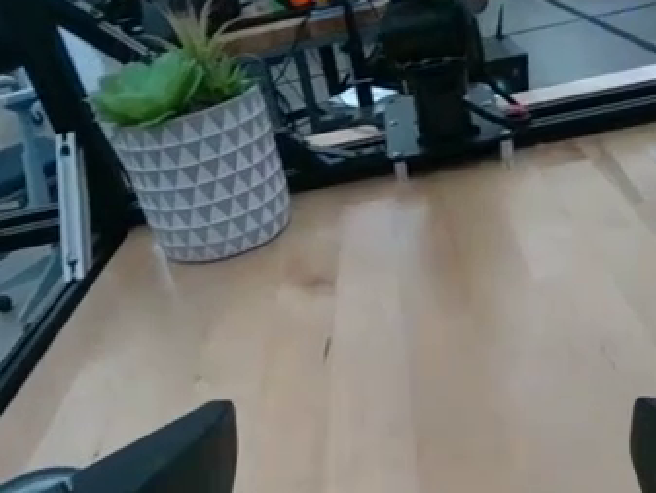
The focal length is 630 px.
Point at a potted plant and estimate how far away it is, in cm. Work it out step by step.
Location: (180, 104)
Opposite edges: (157, 57), (247, 250)
Span in the image = √((247 − 157)² + (250 − 57)²) = 213 px
Actual span ≈ 17.0 cm
Depth = focal length × actual span / span in the image = 630 × 17.0 / 213 = 50.3 cm
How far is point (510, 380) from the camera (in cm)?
35.2
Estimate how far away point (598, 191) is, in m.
0.519
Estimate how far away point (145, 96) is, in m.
0.489
